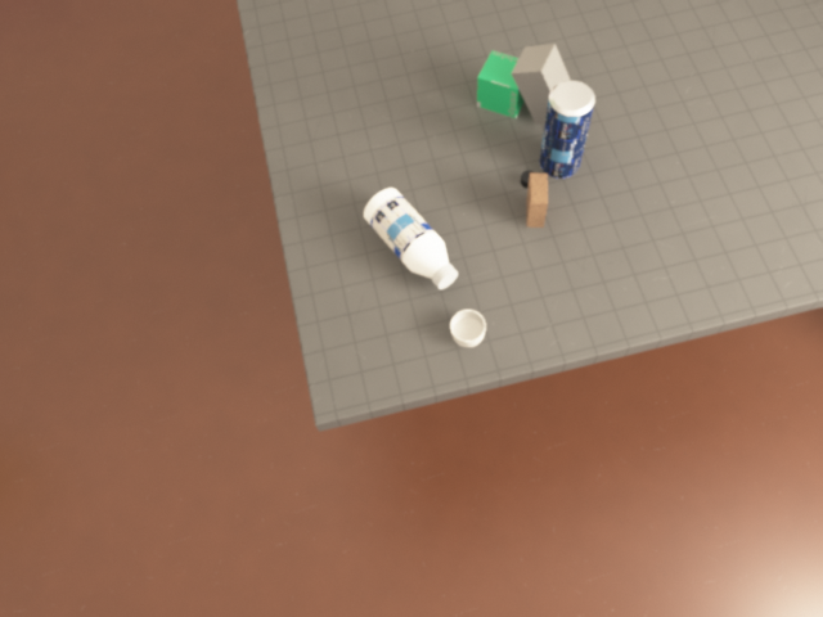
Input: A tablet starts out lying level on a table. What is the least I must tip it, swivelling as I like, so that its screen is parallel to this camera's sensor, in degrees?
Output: 25
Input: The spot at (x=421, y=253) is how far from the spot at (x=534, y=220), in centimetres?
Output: 15.8
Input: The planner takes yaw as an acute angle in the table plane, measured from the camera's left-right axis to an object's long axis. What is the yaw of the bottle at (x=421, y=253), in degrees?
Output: 53
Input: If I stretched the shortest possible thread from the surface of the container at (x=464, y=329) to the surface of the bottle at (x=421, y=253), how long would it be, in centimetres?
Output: 3.9
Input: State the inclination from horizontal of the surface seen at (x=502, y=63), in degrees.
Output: 0
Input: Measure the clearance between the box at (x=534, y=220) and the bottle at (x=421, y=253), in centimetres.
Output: 11.2
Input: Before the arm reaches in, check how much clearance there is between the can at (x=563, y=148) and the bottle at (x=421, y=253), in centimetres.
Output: 17.7
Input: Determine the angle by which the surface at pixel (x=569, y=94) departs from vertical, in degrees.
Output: 90
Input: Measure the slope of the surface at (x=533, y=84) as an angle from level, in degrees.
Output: 90
